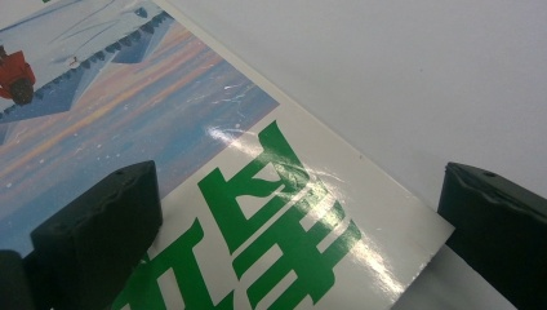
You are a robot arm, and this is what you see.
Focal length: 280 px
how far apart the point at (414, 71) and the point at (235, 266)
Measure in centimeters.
12.0 centimeters or so.
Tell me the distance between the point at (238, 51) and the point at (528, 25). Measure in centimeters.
Roughly 15.0 centimeters.
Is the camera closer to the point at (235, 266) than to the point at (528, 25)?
yes
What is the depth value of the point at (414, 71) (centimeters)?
About 13.5 centimeters from the camera.
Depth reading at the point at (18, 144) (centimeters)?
Estimated at 12.1 centimeters.
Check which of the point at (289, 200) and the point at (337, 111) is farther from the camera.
Farther: the point at (337, 111)
